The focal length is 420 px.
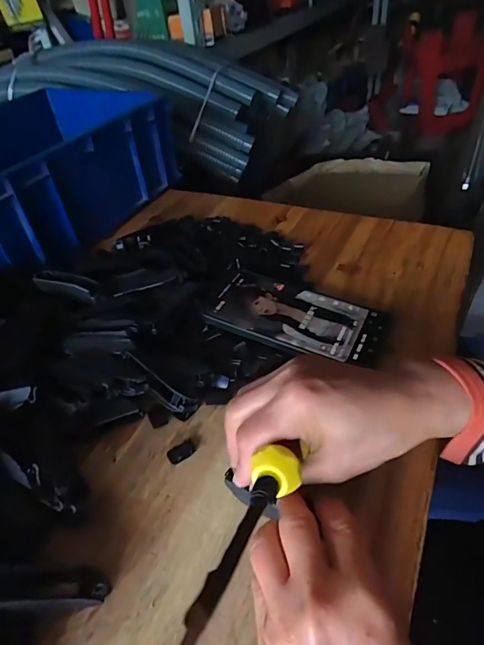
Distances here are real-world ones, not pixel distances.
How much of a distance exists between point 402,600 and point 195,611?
0.140m

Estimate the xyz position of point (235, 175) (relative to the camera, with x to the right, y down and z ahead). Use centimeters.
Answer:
(-1.5, -30.9, 87.4)

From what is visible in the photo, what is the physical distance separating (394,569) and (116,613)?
0.161 metres

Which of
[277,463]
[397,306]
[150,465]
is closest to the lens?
[277,463]

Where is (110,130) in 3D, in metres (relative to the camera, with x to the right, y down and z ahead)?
(-0.166, -0.241, 0.523)

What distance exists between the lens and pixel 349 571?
0.184m

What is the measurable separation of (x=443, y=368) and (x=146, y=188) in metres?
0.511

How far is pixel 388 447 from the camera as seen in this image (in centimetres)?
22.6

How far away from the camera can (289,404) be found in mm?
224

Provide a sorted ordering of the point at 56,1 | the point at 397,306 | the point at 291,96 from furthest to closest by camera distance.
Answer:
the point at 56,1
the point at 291,96
the point at 397,306

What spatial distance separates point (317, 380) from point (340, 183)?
102.0cm

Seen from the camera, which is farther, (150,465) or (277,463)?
(150,465)

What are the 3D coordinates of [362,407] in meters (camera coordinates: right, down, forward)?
(0.064, 0.045, 0.222)

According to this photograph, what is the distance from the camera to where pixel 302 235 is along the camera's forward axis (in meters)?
0.514

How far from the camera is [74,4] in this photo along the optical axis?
1097mm

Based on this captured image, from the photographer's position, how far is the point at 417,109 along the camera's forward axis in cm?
218.9

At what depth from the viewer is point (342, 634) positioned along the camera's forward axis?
6.51 inches

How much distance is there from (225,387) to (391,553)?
0.549 ft

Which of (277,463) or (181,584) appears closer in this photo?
(277,463)

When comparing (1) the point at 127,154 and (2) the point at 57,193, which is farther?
(1) the point at 127,154

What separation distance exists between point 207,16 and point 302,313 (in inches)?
36.18

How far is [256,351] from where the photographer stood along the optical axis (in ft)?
1.207

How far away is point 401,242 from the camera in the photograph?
0.480m
